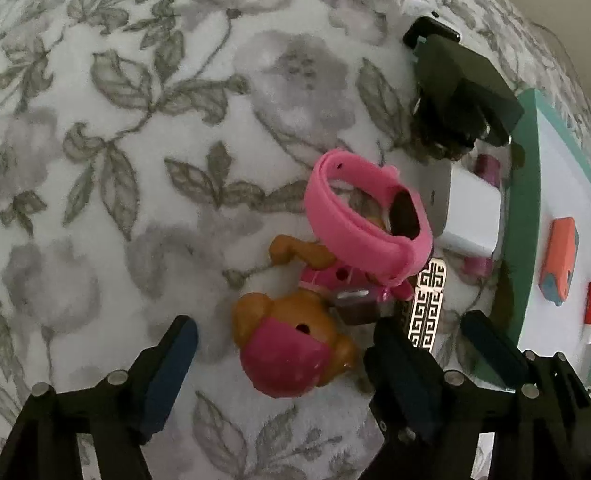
In this picture, how far from the camera is the point at 318,241?
Answer: The point at 318,241 sits about 13.2 cm away.
Relative to the camera, is the point at 130,415 nearer than the point at 324,330? (yes/no)
Answer: Yes
Determine the distance from the point at 318,241 to the point at 53,189.
Answer: Roughly 13.3 cm in a straight line.
I want to know how far the point at 53,189 is from the camera.
Answer: Depth: 10.2 cm.
Distance from the point at 324,330 to the point at 77,183?
Answer: Estimated: 12.8 cm.
Depth estimate for the point at 77,183, please.
Answer: That's 10.6 cm.
